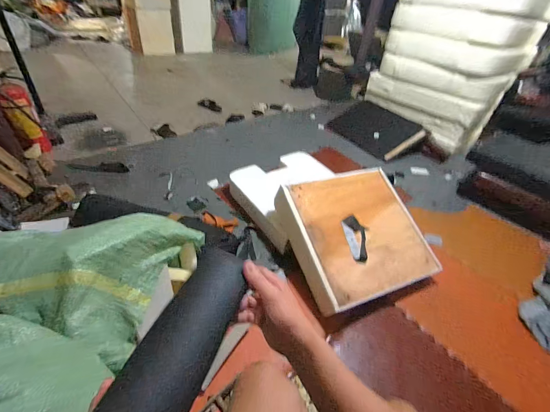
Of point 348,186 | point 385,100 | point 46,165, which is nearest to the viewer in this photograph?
point 348,186

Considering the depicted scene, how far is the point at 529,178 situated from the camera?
1589 mm

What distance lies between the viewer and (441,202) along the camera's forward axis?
1.697 m

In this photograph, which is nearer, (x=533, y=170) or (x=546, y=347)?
(x=546, y=347)

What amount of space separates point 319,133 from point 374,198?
109.6cm

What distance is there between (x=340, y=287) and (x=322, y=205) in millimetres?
347

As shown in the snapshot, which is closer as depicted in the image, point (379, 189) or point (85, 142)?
point (379, 189)

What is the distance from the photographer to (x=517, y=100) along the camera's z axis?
2023mm

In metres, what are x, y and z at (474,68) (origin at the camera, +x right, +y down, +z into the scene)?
(1.237, -0.853, 1.715)

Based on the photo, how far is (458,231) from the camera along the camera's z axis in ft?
5.459

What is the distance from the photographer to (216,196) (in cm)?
144.1

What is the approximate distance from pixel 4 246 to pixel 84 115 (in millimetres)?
1764

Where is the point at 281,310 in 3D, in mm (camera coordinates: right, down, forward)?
(9, 147, 389)

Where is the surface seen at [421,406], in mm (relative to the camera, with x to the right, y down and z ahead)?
(494, 677, 933)

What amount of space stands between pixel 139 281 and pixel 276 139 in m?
1.463

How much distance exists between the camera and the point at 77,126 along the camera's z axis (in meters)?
1.876

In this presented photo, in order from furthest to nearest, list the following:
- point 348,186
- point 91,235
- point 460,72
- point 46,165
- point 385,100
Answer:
point 385,100
point 460,72
point 46,165
point 348,186
point 91,235

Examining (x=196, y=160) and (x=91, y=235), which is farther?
(x=196, y=160)

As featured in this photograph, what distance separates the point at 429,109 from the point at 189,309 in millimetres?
2218

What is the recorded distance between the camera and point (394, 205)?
124.9cm

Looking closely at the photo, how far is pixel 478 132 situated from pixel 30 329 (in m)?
2.720

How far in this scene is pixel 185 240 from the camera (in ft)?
2.755

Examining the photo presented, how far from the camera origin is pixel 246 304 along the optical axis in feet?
1.496
